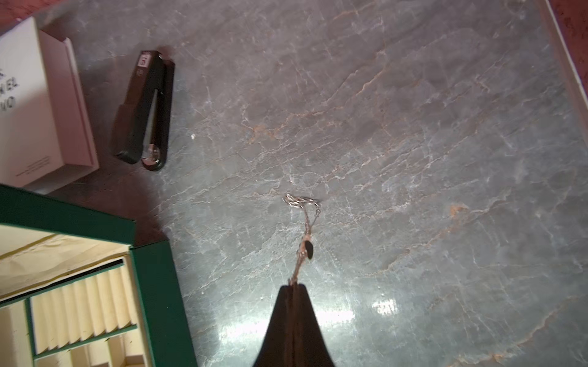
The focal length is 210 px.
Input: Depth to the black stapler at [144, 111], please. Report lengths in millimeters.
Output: Roughly 264mm
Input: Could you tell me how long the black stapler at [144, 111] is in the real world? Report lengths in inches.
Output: Roughly 5.6in
